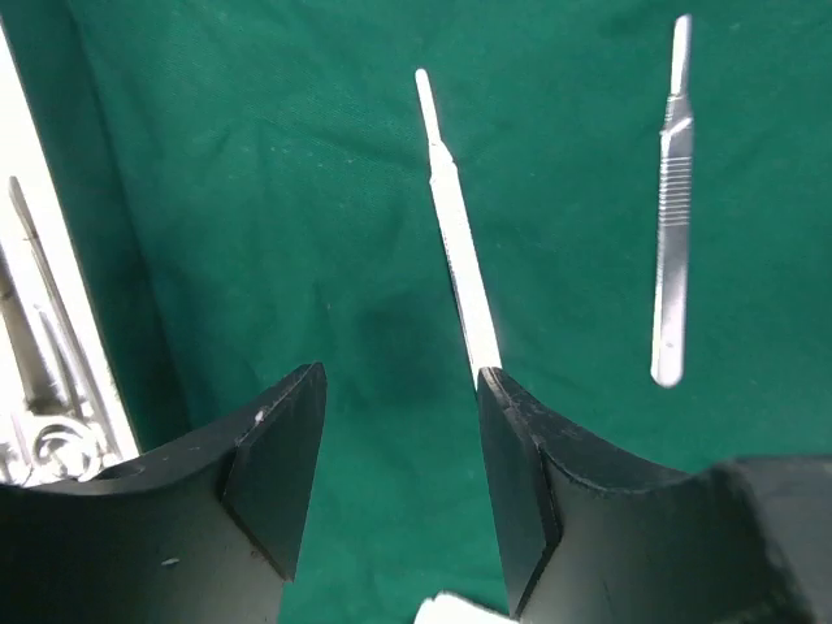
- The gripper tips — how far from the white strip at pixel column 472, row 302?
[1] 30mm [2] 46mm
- 2
